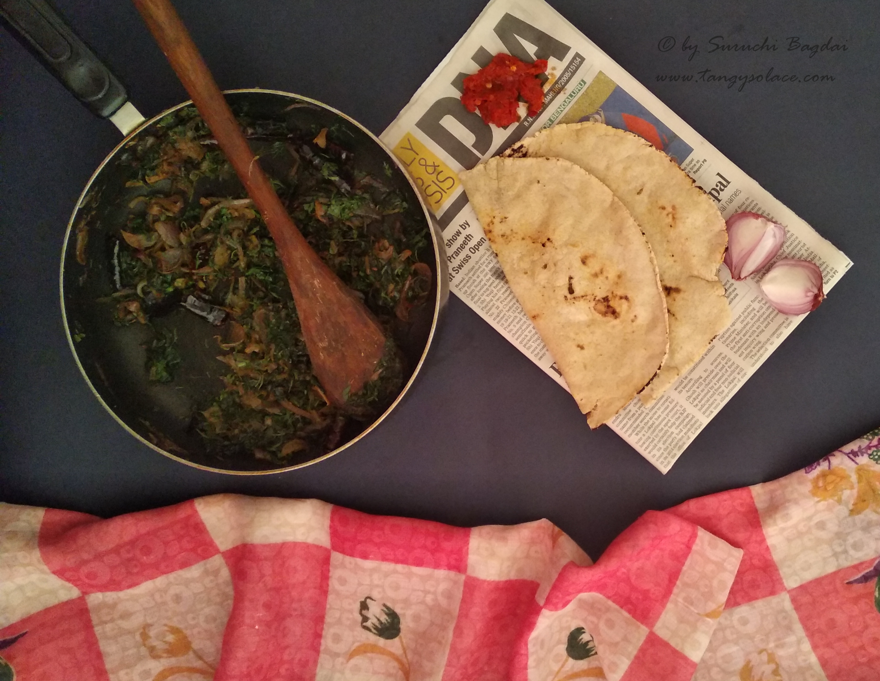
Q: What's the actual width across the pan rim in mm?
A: 228
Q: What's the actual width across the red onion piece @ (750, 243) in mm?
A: 42
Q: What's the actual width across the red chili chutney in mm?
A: 44
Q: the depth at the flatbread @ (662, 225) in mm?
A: 439
